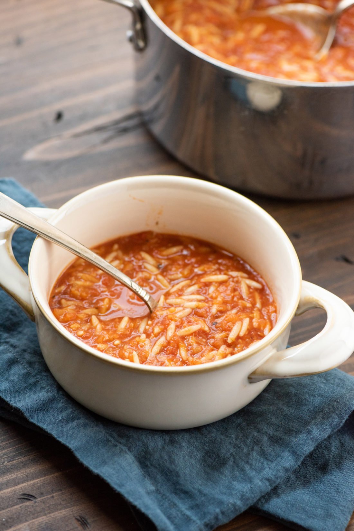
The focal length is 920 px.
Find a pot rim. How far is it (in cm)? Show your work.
Location: (157, 368)
Edges: (28, 274), (298, 300)
Size in the image = √((298 − 28)² + (300 − 274)²) = 271 px
Real size ≈ 11.8 cm
Depth = focal length × real size / size in the image = 920 × 11.8 / 271 = 40.1 cm
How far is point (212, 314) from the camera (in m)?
0.45
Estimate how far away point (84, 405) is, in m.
0.43
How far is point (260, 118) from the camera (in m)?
0.51
